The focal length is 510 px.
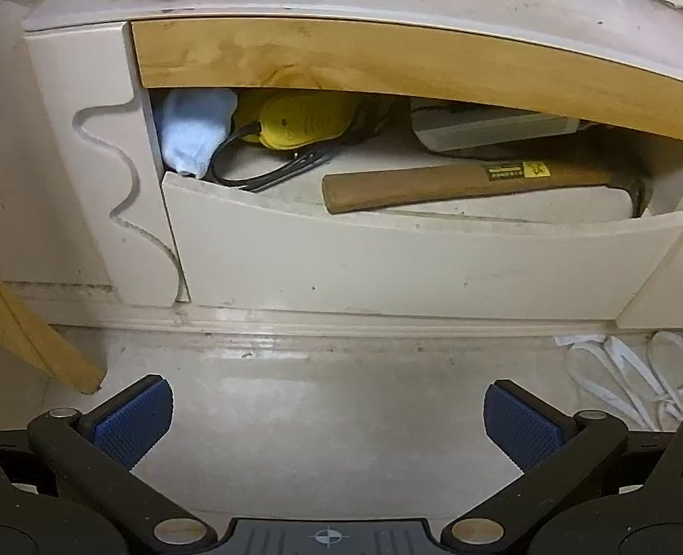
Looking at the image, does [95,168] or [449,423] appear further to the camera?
[449,423]

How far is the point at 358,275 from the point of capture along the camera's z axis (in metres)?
0.428

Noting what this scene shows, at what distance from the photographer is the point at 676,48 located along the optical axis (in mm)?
289

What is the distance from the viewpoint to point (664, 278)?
0.418m

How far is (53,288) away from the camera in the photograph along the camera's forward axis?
1.537ft

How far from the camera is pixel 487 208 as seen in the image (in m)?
0.404

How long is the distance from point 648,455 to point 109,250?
16.22 inches

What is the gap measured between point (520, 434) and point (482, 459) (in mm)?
387

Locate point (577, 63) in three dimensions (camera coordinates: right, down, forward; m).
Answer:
(0.145, -0.130, 0.264)

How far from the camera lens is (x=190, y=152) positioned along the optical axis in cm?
34.8

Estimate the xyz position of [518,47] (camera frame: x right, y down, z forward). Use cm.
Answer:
(10.4, -13.3, 25.9)

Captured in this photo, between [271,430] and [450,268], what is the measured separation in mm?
230

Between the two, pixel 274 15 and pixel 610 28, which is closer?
pixel 274 15

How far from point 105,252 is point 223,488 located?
0.240 m

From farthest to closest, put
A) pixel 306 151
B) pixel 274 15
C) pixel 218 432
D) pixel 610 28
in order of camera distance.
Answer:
pixel 218 432, pixel 306 151, pixel 610 28, pixel 274 15

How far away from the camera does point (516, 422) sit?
11.9 cm

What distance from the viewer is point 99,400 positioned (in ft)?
1.542
